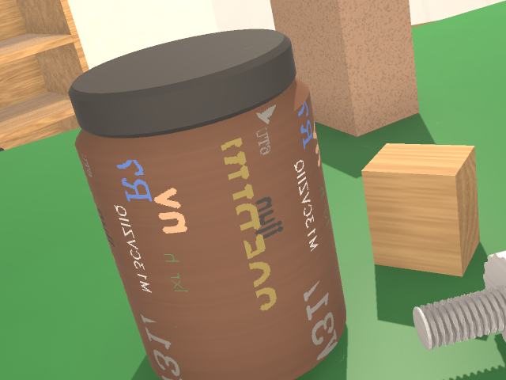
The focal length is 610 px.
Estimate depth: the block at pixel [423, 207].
0.264 m.

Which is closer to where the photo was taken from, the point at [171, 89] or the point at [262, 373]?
Looks like the point at [171, 89].

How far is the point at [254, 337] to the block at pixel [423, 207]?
About 0.100 m apart.

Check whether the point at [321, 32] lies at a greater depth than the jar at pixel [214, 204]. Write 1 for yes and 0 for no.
1

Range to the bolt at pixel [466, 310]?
It's 0.211 m away.

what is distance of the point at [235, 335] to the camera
Close to 0.211 m.

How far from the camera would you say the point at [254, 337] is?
I'd say 0.212 m.

